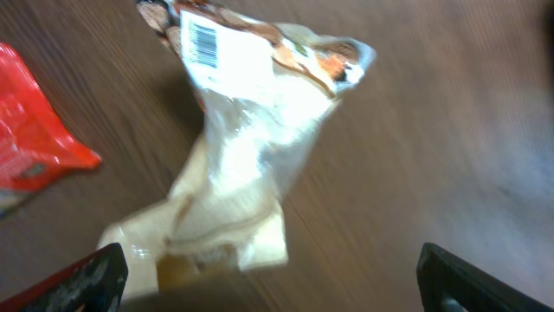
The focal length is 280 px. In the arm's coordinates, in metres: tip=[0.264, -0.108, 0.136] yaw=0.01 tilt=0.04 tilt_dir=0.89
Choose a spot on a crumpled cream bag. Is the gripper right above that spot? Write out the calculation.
Crumpled cream bag: pixel (234, 148)
Where the gripper would land: (272, 163)
Gap right in the picture: about -0.021 m
Gap up in the picture: about 0.013 m
Picture right, in the arm's axes = (cos(yaw), sin(yaw)) = (cos(0.01), sin(0.01)) = (1.000, 0.010)
Picture up, in the arm's axes = (-sin(yaw), cos(yaw)) = (-0.010, 1.000)
Move = gap right * picture right + gap up * picture up = -0.021 * (1.000, 0.010) + 0.013 * (-0.010, 1.000) = (-0.021, 0.013) m
New position = tip + move = (0.264, -0.108) + (-0.021, 0.013) = (0.243, -0.095) m
Distance to move = sqrt((-0.021)^2 + 0.013^2) = 0.025 m
Lined up (within 0.02 m)? 0.025 >= 0.02, so no
